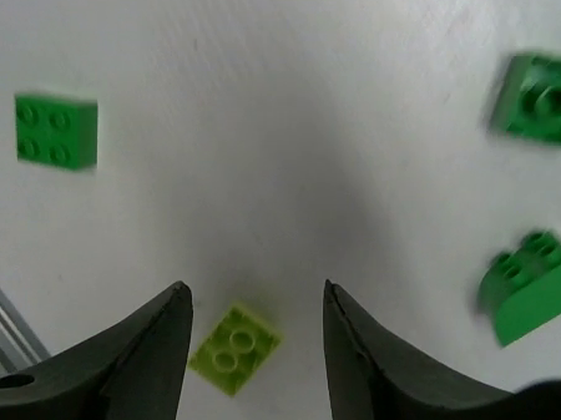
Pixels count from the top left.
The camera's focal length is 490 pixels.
(1) Looking at this frame, how far are the fingertips from the sloped green lego at pixel (535, 283)? Give it in centimeters. Reply in plain English.
Solution: The sloped green lego at pixel (535, 283) lies roughly 12.2 centimeters from the fingertips.
(2) Operator check: the lime-green lego at pixel (242, 342) left or right of TCP? Reply in plain English.
Solution: To grasp the lime-green lego at pixel (242, 342), the jaws have to slide left.
(3) How far does the hand need to go straight ahead to be even with the lime-green lego at pixel (242, 342)? Give it in centimeters. Reply in plain English.
Solution: For the fingertips to be even with the lime-green lego at pixel (242, 342), the arm must advance 3.4 centimeters.
